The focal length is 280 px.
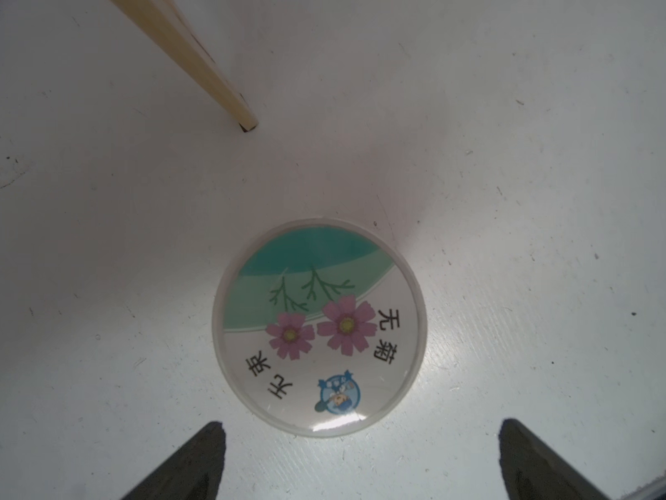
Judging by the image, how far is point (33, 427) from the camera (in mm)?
198

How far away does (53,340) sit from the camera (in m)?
0.19

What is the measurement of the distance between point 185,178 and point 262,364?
0.433ft

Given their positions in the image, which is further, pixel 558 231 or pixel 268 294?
pixel 558 231

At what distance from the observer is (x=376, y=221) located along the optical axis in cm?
18.1

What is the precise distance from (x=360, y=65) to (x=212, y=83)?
8.8 cm

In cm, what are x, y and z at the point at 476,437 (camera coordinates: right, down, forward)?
(10.3, 12.6, 18.7)

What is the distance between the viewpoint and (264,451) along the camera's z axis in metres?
0.19

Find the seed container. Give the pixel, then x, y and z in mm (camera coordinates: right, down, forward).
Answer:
(321, 330), at (-4, 28, 103)

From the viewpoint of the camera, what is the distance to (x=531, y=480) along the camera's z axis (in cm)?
6.4

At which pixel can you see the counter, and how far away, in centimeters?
(54, 259), 19.1 centimeters

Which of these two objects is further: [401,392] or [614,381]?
[614,381]

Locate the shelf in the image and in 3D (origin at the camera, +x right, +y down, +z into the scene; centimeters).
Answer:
[190, 57], at (-5.7, -7.3, 12.3)

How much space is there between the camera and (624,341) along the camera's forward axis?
17.8 cm

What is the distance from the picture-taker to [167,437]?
0.639 feet

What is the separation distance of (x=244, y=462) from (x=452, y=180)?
23.1 centimetres

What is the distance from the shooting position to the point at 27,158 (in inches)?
7.43

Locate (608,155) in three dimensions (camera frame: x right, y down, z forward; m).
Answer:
(0.176, -0.057, 0.173)

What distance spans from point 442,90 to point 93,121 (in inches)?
8.45

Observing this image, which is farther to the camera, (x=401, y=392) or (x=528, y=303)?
(x=528, y=303)
